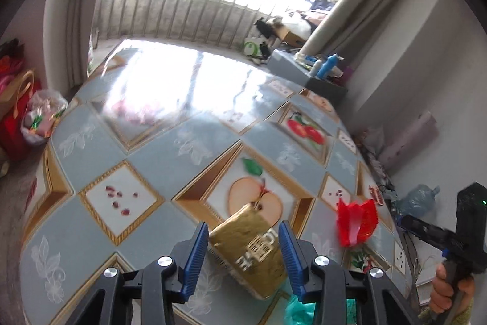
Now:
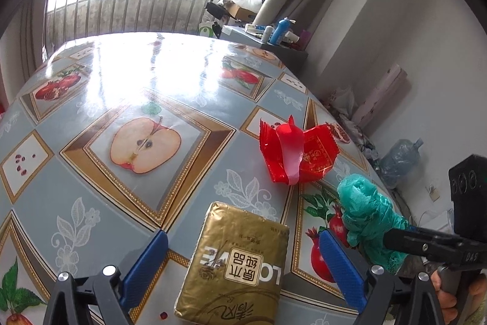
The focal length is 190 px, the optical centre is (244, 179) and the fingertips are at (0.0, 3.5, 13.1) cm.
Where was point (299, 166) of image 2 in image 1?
[357, 234]
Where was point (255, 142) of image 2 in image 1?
[328, 210]
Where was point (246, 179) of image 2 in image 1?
[322, 241]
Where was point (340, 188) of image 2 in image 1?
[377, 253]
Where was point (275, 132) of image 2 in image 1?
[347, 208]
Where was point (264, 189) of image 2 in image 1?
[332, 248]
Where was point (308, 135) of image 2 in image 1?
[362, 208]
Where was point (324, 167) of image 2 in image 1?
[368, 232]
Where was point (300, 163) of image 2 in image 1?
[358, 232]
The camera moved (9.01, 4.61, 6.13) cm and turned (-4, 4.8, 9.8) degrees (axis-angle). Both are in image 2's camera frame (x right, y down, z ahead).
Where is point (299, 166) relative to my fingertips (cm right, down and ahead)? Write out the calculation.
In image 1: (357, 234)
Lens distortion: too large to triangulate
Depth ≈ 17.3 cm
Right of the camera ≈ 5.2 cm
Down from the camera ≈ -1.3 cm
From the fingertips = (right, down, depth) − fingertips = (5.2, -1.3, 17.3) − (0.0, 3.5, 13.1) = (5.2, -4.8, 4.2) cm
Between the fingers? no
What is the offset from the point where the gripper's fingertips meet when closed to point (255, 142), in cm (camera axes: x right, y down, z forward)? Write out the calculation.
In image 1: (328, 210)
Lens distortion: too large to triangulate
Depth ≈ 20.3 cm
Right of the camera ≈ 1.3 cm
Down from the camera ≈ -4.1 cm
From the fingertips = (right, down, depth) − fingertips = (1.3, -4.1, 20.3) − (0.0, 3.5, 13.1) = (1.3, -7.6, 7.2) cm
Between the fingers? no
